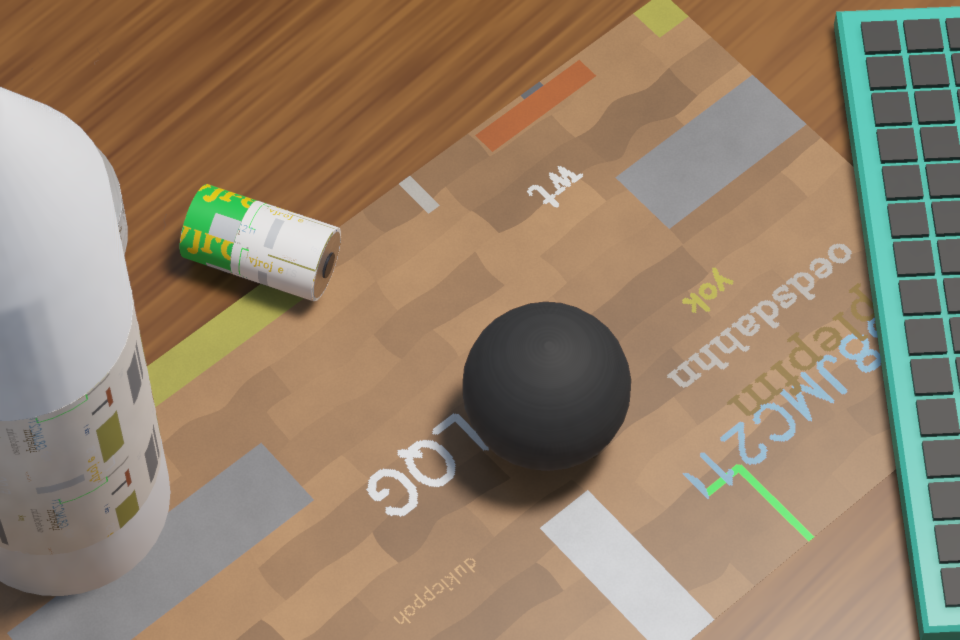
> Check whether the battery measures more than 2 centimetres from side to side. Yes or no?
yes
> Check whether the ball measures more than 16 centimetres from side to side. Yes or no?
no
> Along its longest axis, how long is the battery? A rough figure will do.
approx. 7 centimetres
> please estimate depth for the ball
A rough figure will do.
approx. 113 centimetres
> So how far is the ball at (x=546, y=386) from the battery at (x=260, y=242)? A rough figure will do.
approx. 15 centimetres
